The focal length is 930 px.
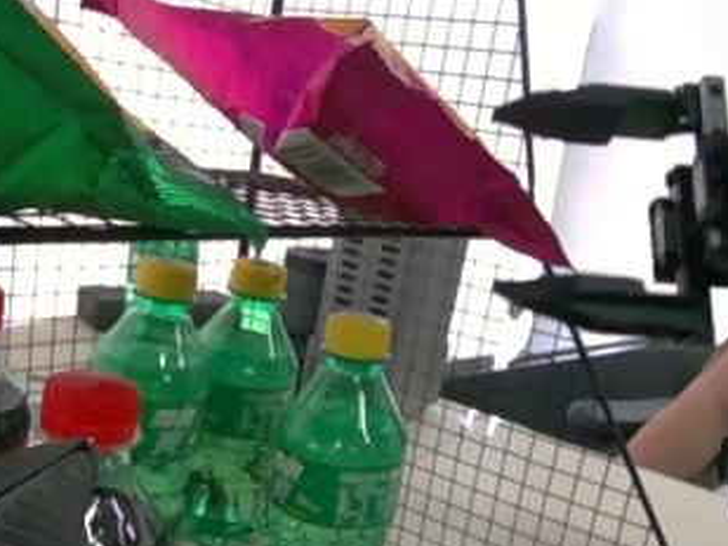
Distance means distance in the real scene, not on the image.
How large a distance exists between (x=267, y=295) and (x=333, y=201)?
116 mm

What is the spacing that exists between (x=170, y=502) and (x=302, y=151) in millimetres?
207

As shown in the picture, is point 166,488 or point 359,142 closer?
point 359,142

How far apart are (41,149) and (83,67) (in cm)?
2.1

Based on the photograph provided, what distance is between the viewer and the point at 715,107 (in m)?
0.349

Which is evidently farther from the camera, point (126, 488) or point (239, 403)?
point (239, 403)

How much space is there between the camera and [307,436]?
0.395 metres

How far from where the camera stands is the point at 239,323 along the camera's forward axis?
0.474 metres

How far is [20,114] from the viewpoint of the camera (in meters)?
0.193

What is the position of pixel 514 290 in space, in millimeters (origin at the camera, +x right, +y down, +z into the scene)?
(62, 8, 389)

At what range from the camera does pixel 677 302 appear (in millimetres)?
349

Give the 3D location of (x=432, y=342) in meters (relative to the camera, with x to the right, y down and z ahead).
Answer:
(0.054, 0.057, 0.748)

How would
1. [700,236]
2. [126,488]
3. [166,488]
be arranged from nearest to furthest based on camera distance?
[126,488] → [700,236] → [166,488]

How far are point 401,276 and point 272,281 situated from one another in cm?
21.1

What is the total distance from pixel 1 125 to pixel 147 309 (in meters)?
0.241

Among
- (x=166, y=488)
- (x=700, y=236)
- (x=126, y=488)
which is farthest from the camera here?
(x=166, y=488)

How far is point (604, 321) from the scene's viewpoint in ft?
1.193

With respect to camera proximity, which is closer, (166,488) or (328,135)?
(328,135)

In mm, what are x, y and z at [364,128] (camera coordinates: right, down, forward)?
(-1, -50, 329)

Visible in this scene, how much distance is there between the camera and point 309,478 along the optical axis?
0.395 m

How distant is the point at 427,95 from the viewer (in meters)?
0.325

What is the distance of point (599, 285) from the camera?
1.190 feet

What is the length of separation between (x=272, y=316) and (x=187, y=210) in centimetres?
25.6
